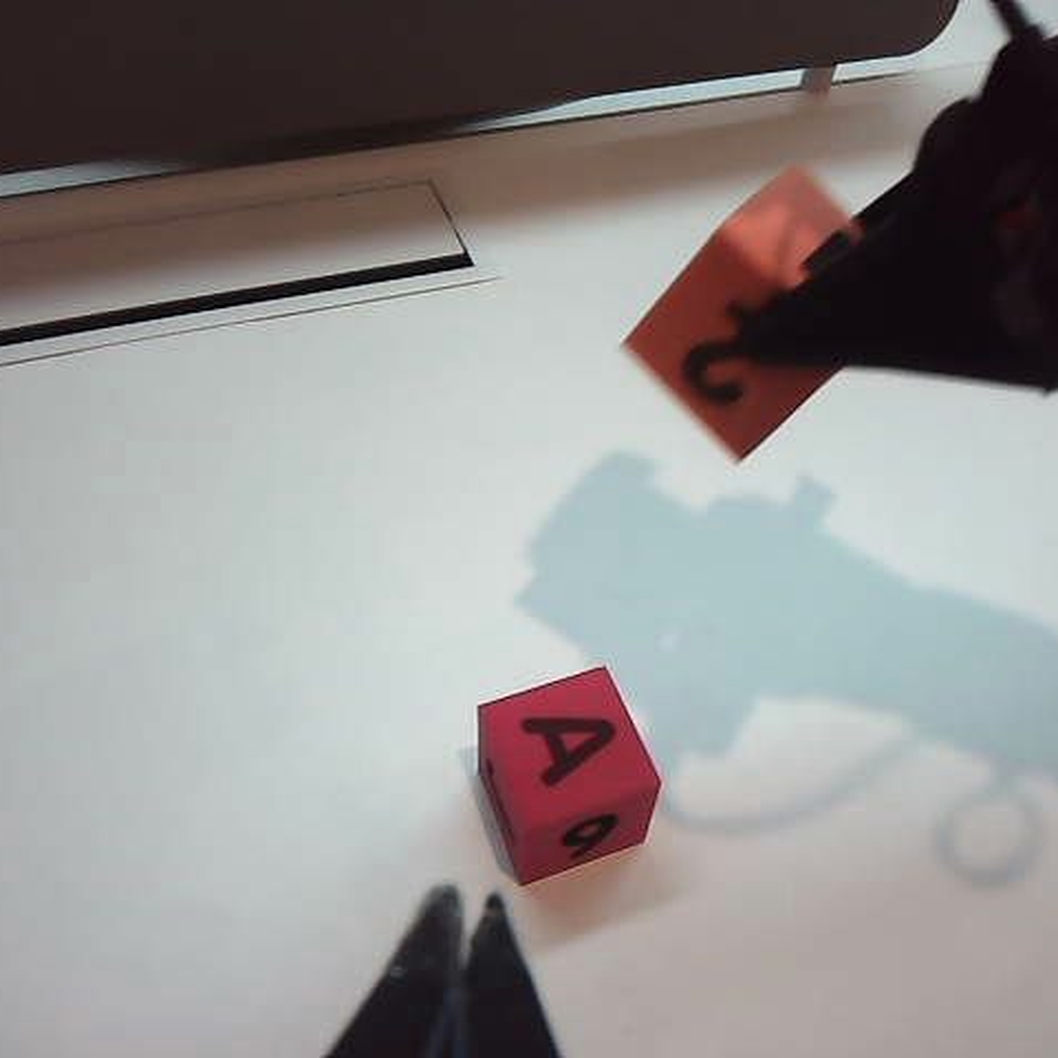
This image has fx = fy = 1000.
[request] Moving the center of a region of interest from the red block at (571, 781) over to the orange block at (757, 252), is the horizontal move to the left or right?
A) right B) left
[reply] A
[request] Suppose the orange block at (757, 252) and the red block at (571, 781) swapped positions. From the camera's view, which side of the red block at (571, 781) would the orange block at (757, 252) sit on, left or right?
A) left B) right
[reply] A
